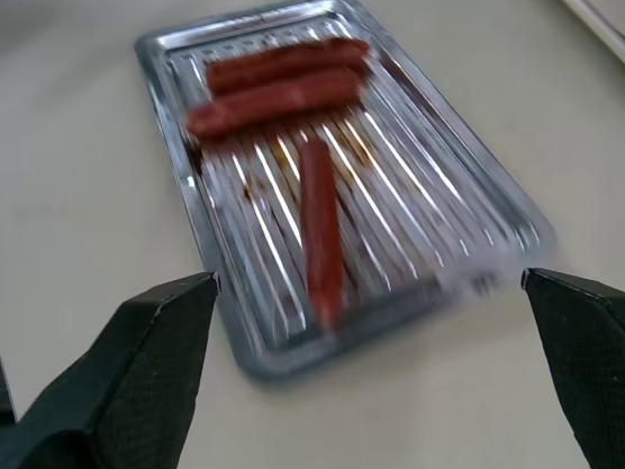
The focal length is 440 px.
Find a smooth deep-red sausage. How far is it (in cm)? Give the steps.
Position in the image: (317, 227)
Opposite edges: (303, 234), (338, 231)
Size in pixels = sqrt((338 - 303)**2 + (234 - 231)**2) = 35 px
Actual size ~ 1.6 cm
Depth = focal length * actual size / size in pixels = 440 * 1.6 / 35 = 20.1 cm
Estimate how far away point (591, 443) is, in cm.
7.4
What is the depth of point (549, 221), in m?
0.214
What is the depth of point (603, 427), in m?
0.070
